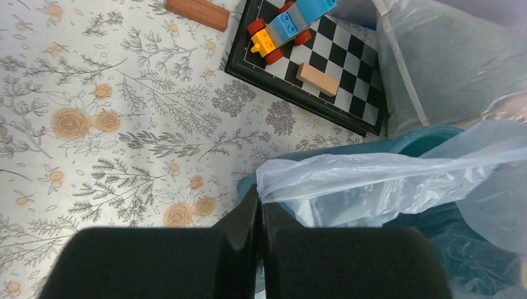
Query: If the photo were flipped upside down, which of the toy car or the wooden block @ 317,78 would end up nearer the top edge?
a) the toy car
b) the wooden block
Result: b
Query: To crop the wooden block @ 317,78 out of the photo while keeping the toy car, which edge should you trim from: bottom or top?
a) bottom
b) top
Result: a
